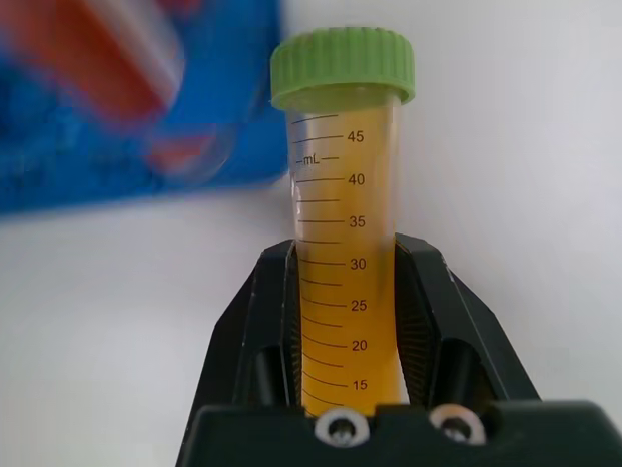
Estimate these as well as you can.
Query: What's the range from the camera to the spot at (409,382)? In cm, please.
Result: 8.2 centimeters
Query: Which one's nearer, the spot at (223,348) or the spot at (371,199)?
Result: the spot at (223,348)
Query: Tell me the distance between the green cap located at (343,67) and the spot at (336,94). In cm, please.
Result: 0.6 centimeters
